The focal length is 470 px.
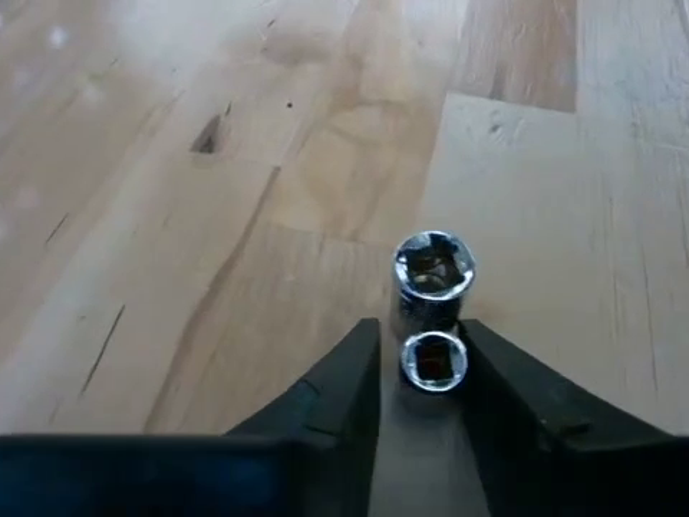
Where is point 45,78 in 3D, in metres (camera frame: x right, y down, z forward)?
(-0.093, -0.056, 0.152)

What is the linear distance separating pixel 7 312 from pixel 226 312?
5.0 cm

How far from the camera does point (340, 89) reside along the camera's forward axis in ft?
0.469

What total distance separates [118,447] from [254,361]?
2.61 inches

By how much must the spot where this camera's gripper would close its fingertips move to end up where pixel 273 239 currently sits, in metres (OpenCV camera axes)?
(-0.036, -0.025, 0.009)

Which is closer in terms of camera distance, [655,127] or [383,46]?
[655,127]

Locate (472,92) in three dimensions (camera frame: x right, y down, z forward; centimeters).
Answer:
(4.0, -5.1, 14.0)

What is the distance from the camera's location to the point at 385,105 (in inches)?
5.47

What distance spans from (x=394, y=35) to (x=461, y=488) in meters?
0.137

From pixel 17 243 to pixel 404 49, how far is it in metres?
0.123

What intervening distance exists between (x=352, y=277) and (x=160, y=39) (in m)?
0.110

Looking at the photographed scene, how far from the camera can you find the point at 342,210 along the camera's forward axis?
121 millimetres

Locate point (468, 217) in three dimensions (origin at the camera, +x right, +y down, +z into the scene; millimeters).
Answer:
(32, -11, 118)

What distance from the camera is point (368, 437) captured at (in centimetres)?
8.0

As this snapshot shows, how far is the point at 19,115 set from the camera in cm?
14.4

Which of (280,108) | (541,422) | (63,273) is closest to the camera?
(541,422)

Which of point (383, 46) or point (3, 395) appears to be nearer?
point (3, 395)

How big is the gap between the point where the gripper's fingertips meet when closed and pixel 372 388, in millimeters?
29

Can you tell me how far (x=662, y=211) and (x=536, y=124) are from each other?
0.042m

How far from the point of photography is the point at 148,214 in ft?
0.404

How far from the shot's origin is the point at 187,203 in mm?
125

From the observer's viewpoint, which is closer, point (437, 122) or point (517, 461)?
point (517, 461)

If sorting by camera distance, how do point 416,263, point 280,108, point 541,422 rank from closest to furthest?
point 541,422 < point 416,263 < point 280,108

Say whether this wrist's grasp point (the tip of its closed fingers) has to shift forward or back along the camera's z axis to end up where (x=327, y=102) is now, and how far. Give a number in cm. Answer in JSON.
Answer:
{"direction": "forward", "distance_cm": 3.2}

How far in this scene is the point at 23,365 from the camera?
105 millimetres

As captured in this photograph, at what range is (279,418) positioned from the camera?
0.063 m

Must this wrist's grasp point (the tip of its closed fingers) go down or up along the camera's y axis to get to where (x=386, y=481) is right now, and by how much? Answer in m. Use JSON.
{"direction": "down", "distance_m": 0.023}
